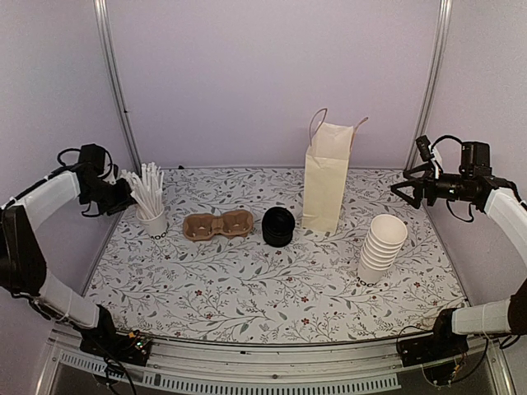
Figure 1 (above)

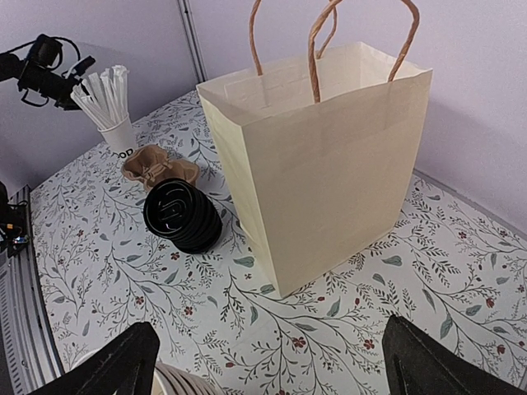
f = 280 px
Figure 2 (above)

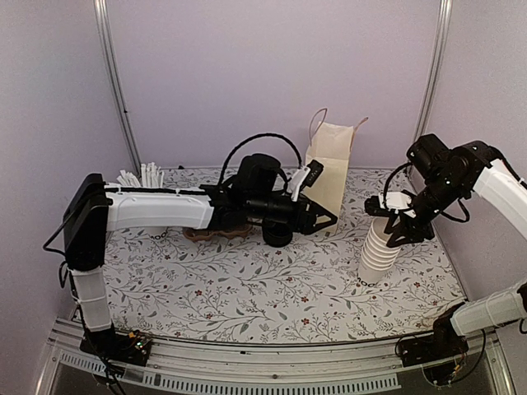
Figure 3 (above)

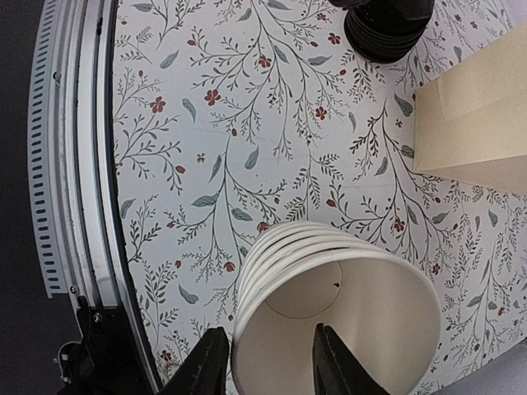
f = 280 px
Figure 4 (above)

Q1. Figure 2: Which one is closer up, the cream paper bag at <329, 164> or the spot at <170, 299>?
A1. The cream paper bag at <329, 164>.

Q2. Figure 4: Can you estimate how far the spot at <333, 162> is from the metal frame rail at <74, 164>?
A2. Roughly 30.5 cm.

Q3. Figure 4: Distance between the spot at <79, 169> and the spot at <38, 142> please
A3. Roughly 8.3 cm.

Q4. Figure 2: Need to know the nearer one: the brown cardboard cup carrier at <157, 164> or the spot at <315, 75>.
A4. The spot at <315, 75>.

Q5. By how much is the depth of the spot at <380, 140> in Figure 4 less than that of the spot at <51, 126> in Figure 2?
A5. 36.9 cm.

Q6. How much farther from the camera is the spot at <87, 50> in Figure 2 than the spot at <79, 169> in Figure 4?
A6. 36.7 cm.

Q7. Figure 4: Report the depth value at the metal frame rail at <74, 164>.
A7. Roughly 28.1 cm.

